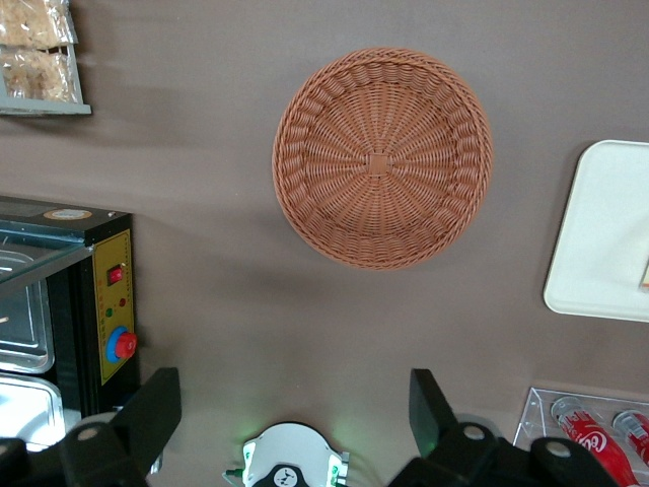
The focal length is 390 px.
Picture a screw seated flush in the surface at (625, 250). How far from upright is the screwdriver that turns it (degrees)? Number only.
0
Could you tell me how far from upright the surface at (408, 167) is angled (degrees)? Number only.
89
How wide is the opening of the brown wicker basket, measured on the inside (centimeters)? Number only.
27.4
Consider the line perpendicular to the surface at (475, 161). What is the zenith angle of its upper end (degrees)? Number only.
61
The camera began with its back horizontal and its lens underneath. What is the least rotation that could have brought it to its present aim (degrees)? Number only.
17
